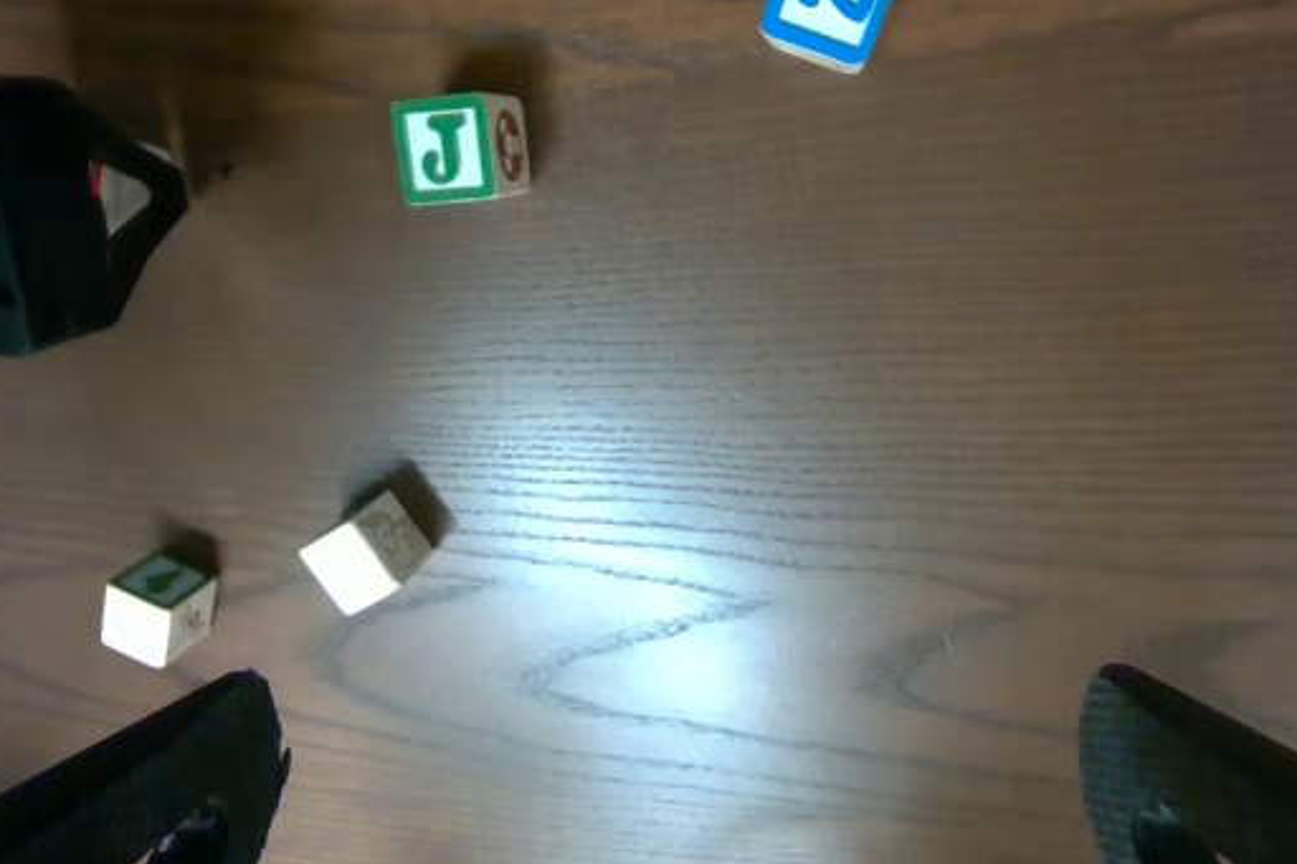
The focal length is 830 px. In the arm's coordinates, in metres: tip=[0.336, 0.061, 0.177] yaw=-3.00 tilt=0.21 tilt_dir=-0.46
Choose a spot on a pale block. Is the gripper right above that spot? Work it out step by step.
Pale block: pixel (163, 589)
Where the gripper would land: (770, 363)
Error right in the picture ≈ -0.240 m
Error up in the picture ≈ -0.100 m
Picture right, in the arm's axes = (cos(yaw), sin(yaw)) = (cos(-3.00), sin(-3.00)) = (-0.990, -0.141)
Picture up, in the arm's axes = (-sin(yaw), cos(yaw)) = (0.141, -0.990)
Move = error right × picture right + error up × picture up = -0.240 × (-0.990, -0.141) + (-0.100) × (0.141, -0.990) = (0.223, 0.133) m
Goal = tip + move = (0.336, 0.061) + (0.223, 0.133) = (0.559, 0.194) m
Distance to move = √(0.223² + 0.133²) = 0.260 m
Lined up (within 0.02 m)? 0.260 ≥ 0.02, so no
